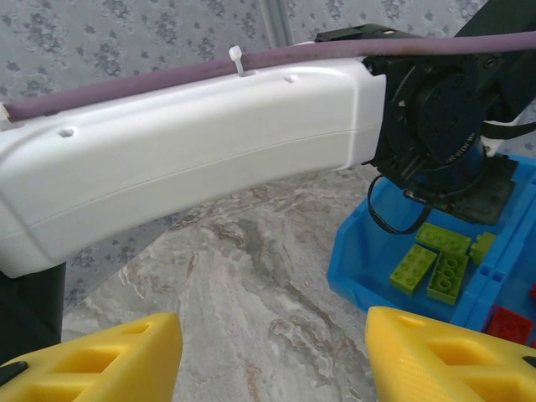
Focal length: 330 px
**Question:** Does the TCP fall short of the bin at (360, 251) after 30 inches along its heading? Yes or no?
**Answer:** no

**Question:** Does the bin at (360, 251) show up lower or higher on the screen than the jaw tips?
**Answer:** higher

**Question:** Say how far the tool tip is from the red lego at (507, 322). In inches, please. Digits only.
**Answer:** 14.4

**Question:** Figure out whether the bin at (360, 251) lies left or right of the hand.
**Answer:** right

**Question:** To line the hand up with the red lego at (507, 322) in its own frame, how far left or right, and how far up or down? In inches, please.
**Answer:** right 9.9 and down 7.5

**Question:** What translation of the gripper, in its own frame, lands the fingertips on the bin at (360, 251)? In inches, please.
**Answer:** right 4.7, down 6.6 and forward 11.2

